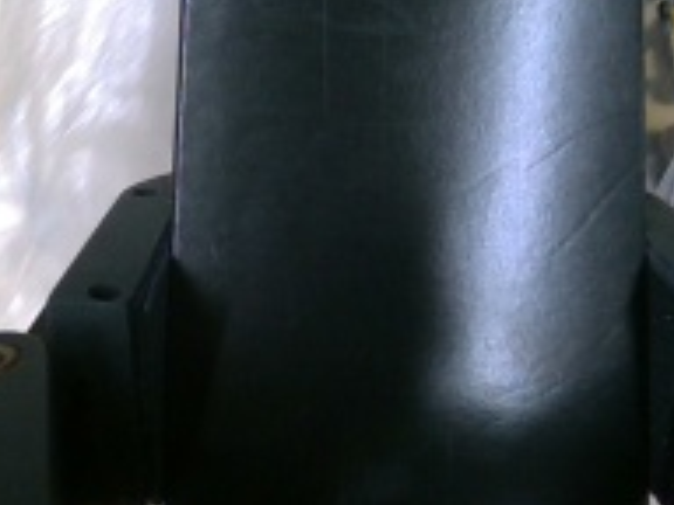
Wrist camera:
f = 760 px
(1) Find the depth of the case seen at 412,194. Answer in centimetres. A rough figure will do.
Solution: Close to 9 cm.
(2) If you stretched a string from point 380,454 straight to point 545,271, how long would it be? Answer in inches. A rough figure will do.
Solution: It comes to 1 in.
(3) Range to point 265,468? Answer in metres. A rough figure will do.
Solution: 0.09 m, roughly.
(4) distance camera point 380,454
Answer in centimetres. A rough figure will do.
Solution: I'd estimate 9 cm.
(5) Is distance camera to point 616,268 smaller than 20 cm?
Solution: Yes.
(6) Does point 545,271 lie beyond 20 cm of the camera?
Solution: No.
